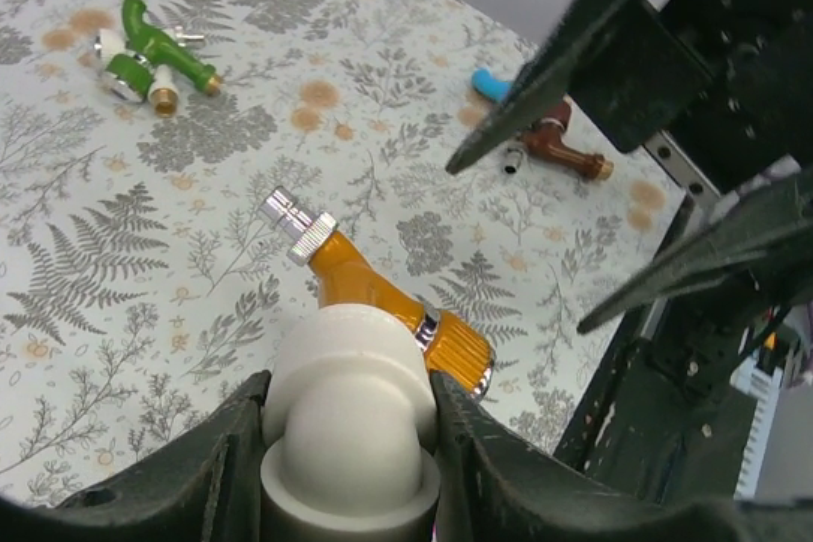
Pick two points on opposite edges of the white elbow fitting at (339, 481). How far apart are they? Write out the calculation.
Actual span ≈ 3.3 cm
Endpoints: (261, 480), (439, 484)
Span in pixels = √((439 − 261)² + (484 − 480)²) = 178 px
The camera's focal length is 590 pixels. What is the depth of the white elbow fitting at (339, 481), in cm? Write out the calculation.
Distance from the camera = focal length × actual span / span in pixels = 590 × 3.3 / 178 = 10.9 cm
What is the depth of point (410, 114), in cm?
60.3
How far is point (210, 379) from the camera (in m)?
0.422
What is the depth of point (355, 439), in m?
0.103
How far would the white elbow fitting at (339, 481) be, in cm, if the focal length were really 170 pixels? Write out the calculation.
Distance from the camera = focal length × actual span / span in pixels = 170 × 3.3 / 178 = 3.2 cm
